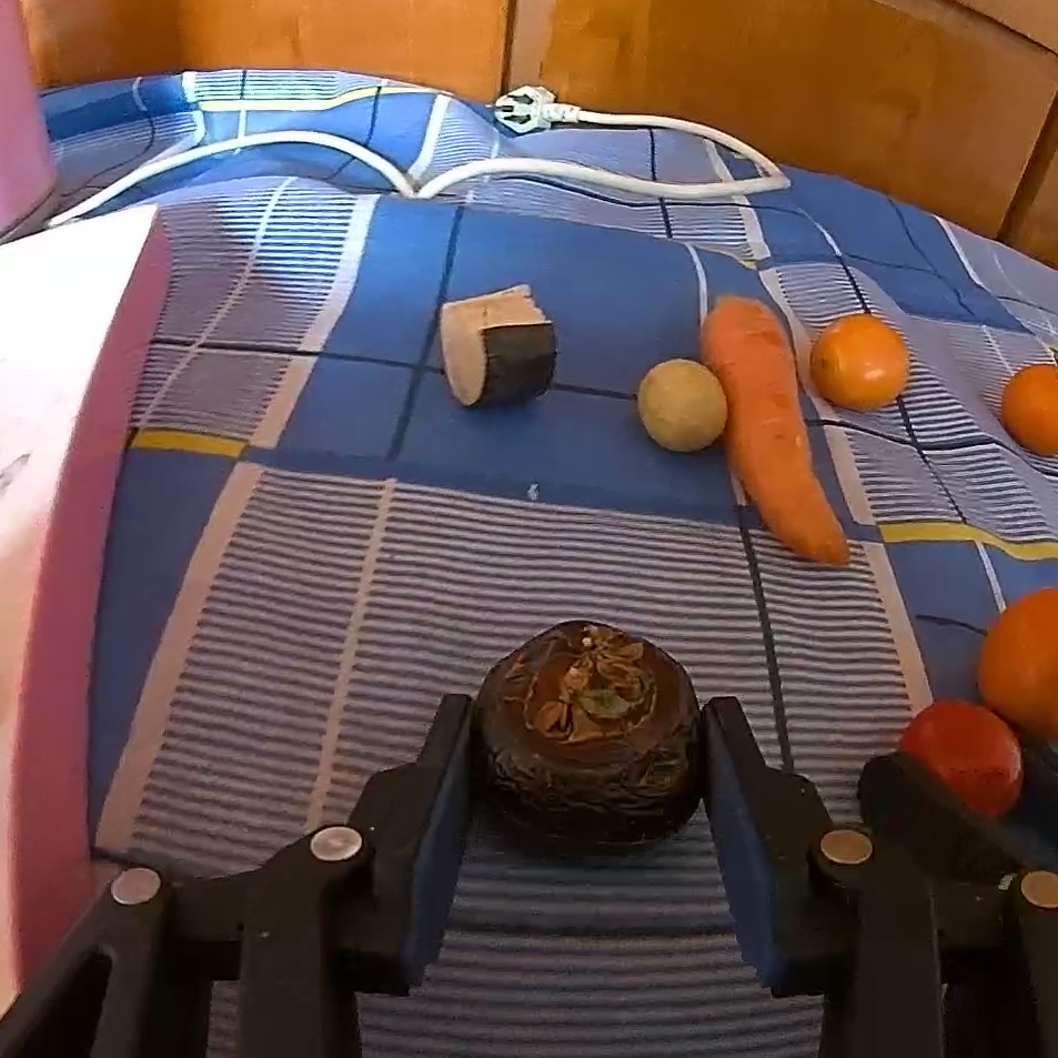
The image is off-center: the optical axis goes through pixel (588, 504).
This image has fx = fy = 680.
Input: Give the position of the carrot in the camera frame (x forward, y left, z up), in cm.
Output: (19.9, -5.0, 5.5)
